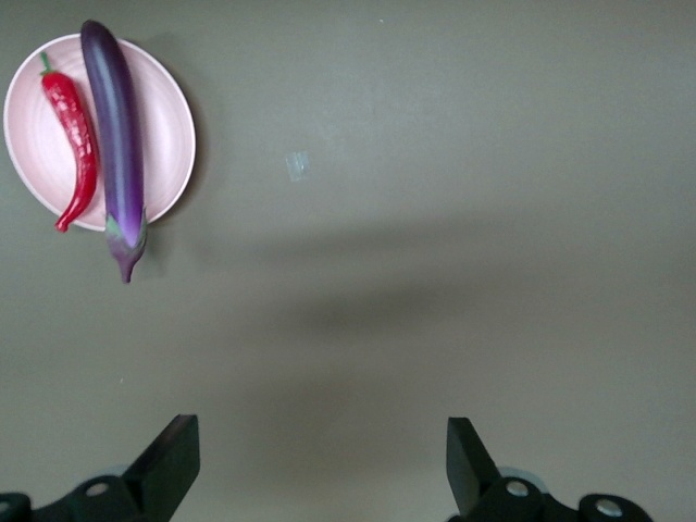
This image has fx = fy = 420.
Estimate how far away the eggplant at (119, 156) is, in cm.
40.1
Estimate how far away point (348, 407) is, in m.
0.533
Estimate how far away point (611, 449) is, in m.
0.543
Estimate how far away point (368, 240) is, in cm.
48.7
